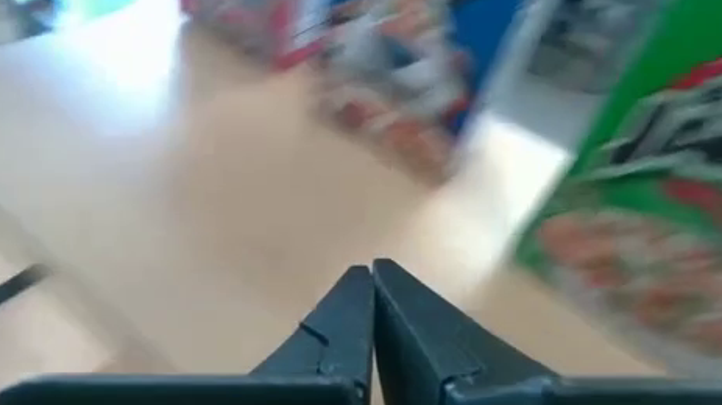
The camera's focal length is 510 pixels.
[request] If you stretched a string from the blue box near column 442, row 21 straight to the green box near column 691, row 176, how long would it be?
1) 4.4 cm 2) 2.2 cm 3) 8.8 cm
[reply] 3)
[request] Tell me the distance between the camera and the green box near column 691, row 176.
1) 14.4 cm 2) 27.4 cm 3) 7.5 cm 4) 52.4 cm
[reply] 1)
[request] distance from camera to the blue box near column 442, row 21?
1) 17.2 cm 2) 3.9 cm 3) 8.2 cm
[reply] 1)
